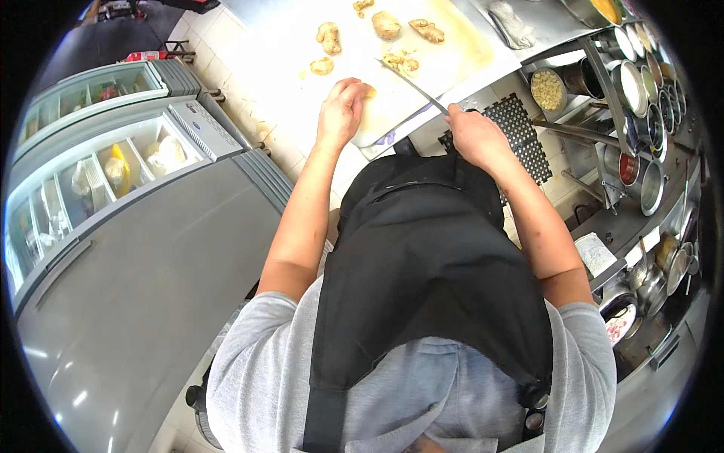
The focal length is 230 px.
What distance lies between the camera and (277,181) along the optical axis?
1130 mm

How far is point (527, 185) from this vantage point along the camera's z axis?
0.273 m

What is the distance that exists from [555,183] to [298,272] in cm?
159.8

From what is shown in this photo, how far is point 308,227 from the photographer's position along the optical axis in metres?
0.399

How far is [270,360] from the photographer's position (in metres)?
0.179

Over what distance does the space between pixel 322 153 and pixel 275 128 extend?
121.6 centimetres

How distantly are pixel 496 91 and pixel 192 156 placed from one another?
1683mm

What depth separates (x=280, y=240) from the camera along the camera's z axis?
0.392 metres

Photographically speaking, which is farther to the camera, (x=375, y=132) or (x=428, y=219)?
(x=375, y=132)

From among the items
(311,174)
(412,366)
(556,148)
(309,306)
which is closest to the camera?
(412,366)

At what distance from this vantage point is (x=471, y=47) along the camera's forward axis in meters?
0.311

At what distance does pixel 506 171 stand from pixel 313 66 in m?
0.403

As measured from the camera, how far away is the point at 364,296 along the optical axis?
220mm

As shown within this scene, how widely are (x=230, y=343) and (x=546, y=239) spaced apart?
449mm

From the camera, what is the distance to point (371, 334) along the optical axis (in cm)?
18.8

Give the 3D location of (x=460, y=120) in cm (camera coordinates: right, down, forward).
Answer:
(15.3, -18.0, 30.6)

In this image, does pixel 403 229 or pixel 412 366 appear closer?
pixel 412 366

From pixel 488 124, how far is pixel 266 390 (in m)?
0.437

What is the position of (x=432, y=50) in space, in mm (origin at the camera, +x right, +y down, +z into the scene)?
(141, -372, 341)

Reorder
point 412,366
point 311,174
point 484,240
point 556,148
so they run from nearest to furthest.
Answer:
1. point 412,366
2. point 484,240
3. point 311,174
4. point 556,148

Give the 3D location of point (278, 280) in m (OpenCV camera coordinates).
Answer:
(-0.133, 0.071, 0.348)

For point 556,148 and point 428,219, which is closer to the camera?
point 428,219

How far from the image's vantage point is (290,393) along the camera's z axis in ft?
0.492
